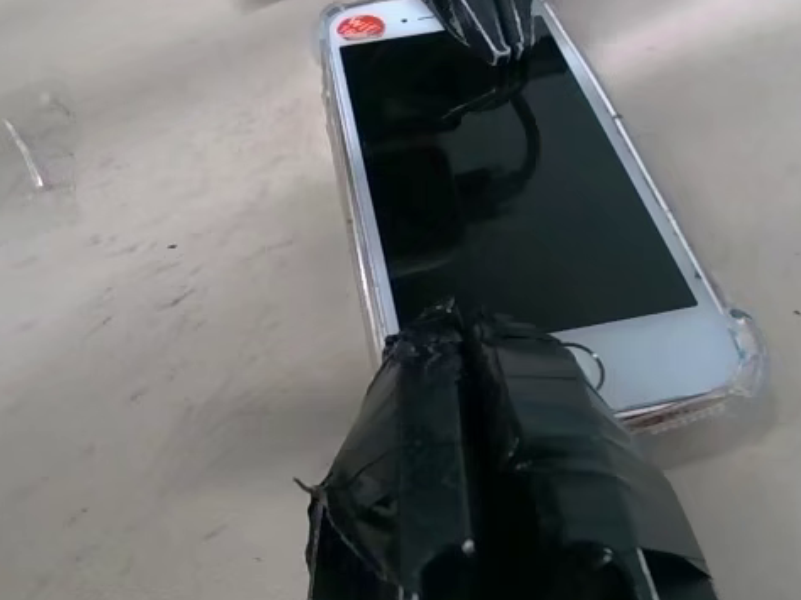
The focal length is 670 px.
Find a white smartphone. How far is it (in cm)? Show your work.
Position in the image: (566, 240)
Opposite edges: (353, 237), (648, 176)
Apparent size = sqrt((648 - 353)**2 + (237 - 176)**2) = 301 px
True size ~ 5.9 cm
Depth = focal length * true size / apparent size = 670 * 5.9 / 301 = 13.1 cm
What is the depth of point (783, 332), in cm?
11.4
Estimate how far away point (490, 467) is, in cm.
6.7
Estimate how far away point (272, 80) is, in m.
0.17
